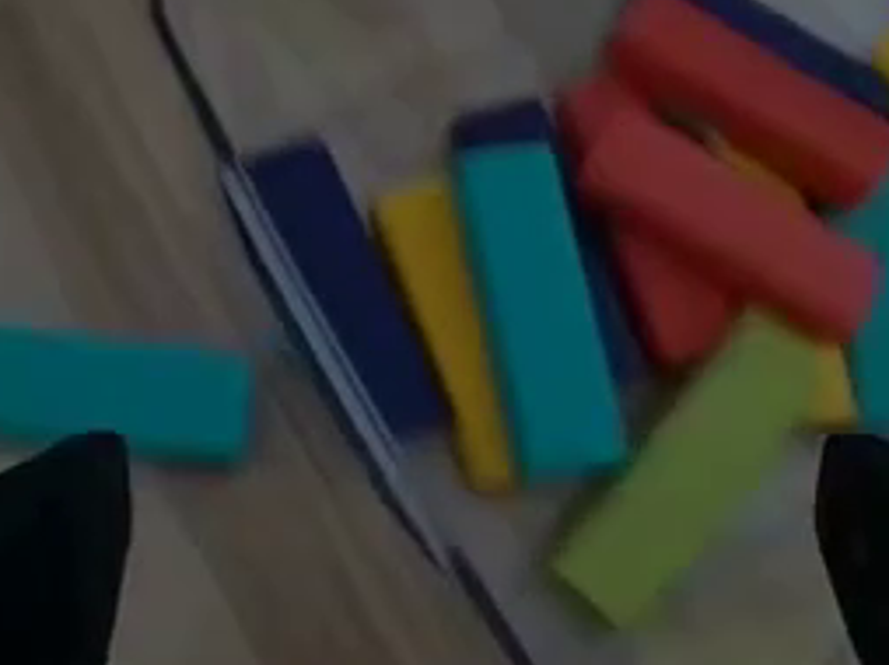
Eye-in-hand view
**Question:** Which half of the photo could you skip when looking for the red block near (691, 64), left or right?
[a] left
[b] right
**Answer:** [a]

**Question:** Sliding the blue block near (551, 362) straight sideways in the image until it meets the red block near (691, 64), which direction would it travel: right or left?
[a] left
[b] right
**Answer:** [b]

